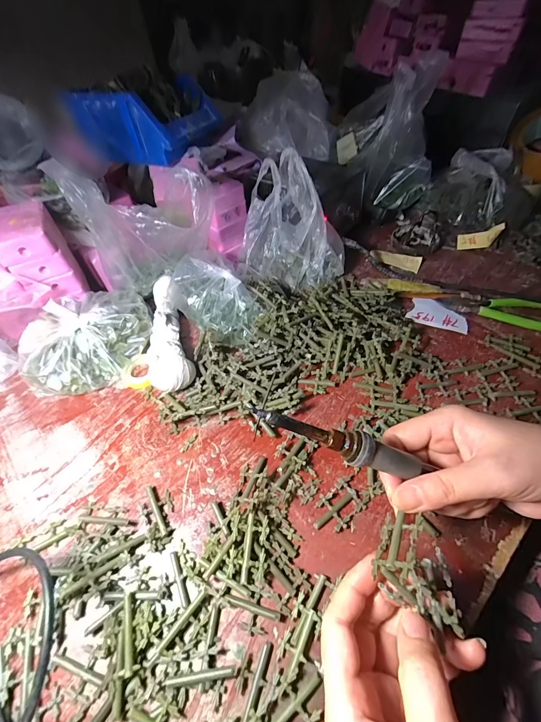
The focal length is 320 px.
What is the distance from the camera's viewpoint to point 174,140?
39.4cm

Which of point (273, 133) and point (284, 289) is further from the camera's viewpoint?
point (273, 133)

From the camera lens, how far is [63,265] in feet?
1.167

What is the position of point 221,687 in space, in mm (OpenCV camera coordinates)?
(-32, 210, 206)

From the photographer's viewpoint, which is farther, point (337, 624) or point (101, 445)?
point (101, 445)

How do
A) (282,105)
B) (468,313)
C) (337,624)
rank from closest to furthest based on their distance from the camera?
(337,624) → (468,313) → (282,105)

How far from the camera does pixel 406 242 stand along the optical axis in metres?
0.495

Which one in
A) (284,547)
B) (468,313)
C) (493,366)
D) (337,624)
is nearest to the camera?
(337,624)

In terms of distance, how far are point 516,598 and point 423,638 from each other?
15.0 centimetres

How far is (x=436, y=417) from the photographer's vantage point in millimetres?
230

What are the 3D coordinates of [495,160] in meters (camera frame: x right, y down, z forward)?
(0.344, -0.307, 0.491)

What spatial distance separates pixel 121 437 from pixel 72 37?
54.9 cm

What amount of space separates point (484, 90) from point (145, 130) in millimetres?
553

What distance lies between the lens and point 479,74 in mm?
502

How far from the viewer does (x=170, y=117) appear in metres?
0.409

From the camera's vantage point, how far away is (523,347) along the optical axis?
0.365 m

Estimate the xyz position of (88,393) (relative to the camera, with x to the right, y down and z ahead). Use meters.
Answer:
(-0.198, 0.035, 0.349)

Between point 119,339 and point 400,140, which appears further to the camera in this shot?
point 400,140

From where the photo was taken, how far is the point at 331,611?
0.629 feet

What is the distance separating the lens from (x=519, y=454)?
0.632 ft

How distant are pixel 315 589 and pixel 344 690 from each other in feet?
0.227

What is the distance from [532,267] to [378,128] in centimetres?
31.1

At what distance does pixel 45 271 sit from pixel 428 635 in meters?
0.447
